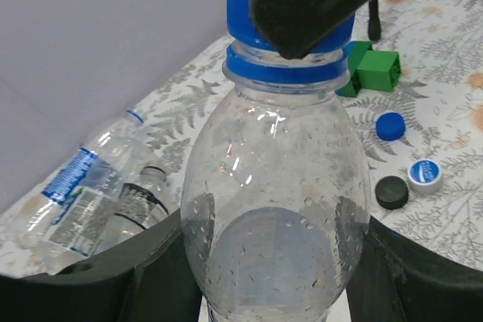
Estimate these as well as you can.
Q: Depth estimate for the blue cap at <390, 124>, please.
A: About 14.3 inches.
Q: Depth estimate for the black cap at <392, 193>, please.
A: About 12.6 inches.
Q: Depth estimate for the green block at <378, 68>, please.
A: About 15.2 inches.
Q: Depth estimate for the bottle at <275, 202>, please.
A: About 3.4 inches.
Q: How wide is the blue cap at <390, 124> where the fingers would close on it?
A: About 1.2 inches.
